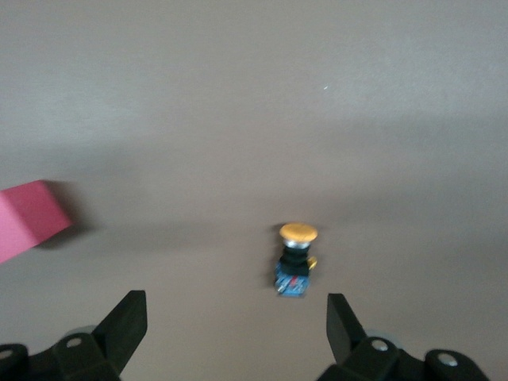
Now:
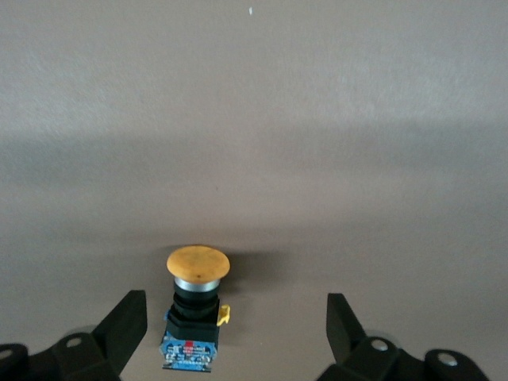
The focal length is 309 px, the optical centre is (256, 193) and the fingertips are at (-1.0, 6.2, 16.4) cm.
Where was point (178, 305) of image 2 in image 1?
[286, 256]
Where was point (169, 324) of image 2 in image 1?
[281, 267]
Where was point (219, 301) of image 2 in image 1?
[309, 254]
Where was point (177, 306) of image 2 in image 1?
[286, 257]
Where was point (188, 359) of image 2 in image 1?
[291, 290]
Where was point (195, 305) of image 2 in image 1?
[296, 256]
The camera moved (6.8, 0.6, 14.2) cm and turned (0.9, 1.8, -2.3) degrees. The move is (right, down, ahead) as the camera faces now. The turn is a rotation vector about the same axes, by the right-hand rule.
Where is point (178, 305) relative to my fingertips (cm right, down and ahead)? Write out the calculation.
Same point in image 1: (286, 256)
Lens distortion: small
Corrected for the turn = (286, 256) rotated by (-0.9, -1.8, 2.3) degrees = (274, 262)
Shift in x = 274 − 178 = 96 px
Pixels from centre = 274 − 256 = 18 px
Depth = (focal length × move right − pixels from centre × move ahead) / shift = (309 × 6.8 − 18 × 14.2) / 96 = (2101.2 − 255.6) / 96 = 1845.6 / 96 = 19.2 cm
Right of the camera = (x − centre x) × depth / focal length = (178 − 256) × 19.2 / 309 = -4.8 cm
Down from the camera = (y − centre y) × depth / focal length = (305 − 193) × 19.2 / 309 = 7.0 cm
From the fingertips = (right, down, depth) − fingertips = (-4.8, 7.0, 19.2) − (-1.0, 6.2, 16.4) = (-3.8, 0.8, 2.8) cm
Would the fingertips close on that exact spot? no
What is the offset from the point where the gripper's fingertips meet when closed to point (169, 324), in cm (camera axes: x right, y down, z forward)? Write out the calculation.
Same point in image 1: (281, 267)
Lens distortion: small
Corrected for the turn = (281, 267) rotated by (-0.9, -1.8, 2.3) degrees = (268, 273)
Shift in x = 268 − 169 = 99 px
Pixels from centre = 268 − 256 = 12 px
Depth = (focal length × move right − pixels from centre × move ahead) / shift = (309 × 6.8 − 12 × 14.2) / 99 = (2101.2 − 170.4) / 99 = 1930.8 / 99 = 19.5 cm
Right of the camera = (x − centre x) × depth / focal length = (169 − 256) × 19.5 / 309 = -5.5 cm
Down from the camera = (y − centre y) × depth / focal length = (324 − 193) × 19.5 / 309 = 8.3 cm
From the fingertips = (right, down, depth) − fingertips = (-5.5, 8.3, 19.5) − (-1.0, 6.2, 16.4) = (-4.5, 2.1, 3.1) cm
Would the fingertips close on that exact spot? no
